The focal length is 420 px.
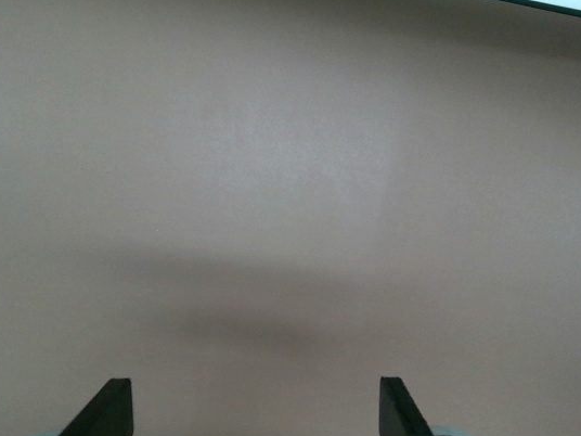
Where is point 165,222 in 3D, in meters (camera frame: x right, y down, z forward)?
(-0.155, 0.006, 0.516)

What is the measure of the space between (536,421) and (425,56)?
50.0 cm

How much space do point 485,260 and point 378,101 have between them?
24.5 centimetres

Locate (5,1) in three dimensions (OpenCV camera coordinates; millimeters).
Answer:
(-335, -255, 491)

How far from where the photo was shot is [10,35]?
49.3cm

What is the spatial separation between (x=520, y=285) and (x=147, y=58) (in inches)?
21.67

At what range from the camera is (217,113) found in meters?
0.512

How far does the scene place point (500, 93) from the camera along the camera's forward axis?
53.3cm

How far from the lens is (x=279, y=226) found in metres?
0.524

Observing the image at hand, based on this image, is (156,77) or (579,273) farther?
(579,273)

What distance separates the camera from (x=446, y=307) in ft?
1.781

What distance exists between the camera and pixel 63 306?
513 mm

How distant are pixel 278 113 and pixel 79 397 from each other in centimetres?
43.6

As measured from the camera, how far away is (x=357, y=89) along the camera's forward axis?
1.710ft

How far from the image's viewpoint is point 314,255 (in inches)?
20.82

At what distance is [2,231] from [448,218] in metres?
0.554

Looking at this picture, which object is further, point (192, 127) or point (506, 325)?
point (506, 325)

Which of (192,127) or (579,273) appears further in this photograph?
(579,273)

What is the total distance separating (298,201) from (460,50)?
274 millimetres

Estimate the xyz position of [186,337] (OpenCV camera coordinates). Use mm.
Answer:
(-131, 151, 525)

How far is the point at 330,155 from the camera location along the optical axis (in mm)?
524
